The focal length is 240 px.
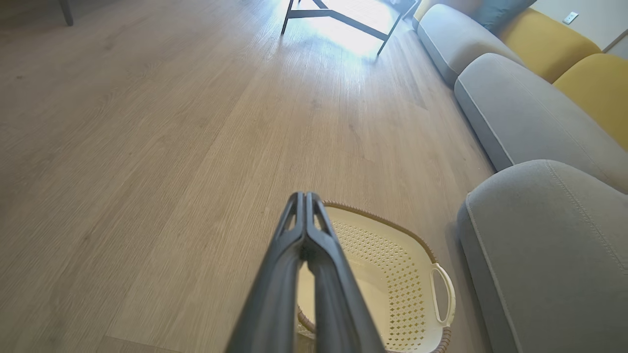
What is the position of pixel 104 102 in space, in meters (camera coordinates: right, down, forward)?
(-0.564, -0.181, 0.636)

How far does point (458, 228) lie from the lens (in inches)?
28.79

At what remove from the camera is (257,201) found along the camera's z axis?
608mm

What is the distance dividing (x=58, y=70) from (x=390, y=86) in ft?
4.542

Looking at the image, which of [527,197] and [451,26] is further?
[451,26]

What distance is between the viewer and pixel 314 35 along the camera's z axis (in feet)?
4.726

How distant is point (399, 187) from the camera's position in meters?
0.834

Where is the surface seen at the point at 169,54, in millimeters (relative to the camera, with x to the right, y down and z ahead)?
(-517, -416, 856)

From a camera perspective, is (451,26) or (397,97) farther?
(451,26)

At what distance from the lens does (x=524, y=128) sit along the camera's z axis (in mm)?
1036

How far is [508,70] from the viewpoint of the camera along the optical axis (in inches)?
49.19

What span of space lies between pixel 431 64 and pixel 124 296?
2.277m

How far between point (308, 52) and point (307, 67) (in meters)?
0.174

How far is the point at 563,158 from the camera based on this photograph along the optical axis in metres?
0.846

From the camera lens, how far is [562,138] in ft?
2.875

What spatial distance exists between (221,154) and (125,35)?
63.8cm

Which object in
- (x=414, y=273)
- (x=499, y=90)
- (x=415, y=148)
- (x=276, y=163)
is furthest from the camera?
(x=499, y=90)

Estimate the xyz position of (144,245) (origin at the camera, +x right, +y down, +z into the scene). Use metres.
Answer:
(-0.323, 0.148, 0.458)

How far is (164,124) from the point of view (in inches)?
25.93

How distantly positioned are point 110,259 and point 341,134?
2.443ft

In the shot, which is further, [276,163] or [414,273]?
[276,163]

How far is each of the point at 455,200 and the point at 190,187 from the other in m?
0.903

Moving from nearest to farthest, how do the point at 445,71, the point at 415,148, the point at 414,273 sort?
the point at 414,273, the point at 415,148, the point at 445,71
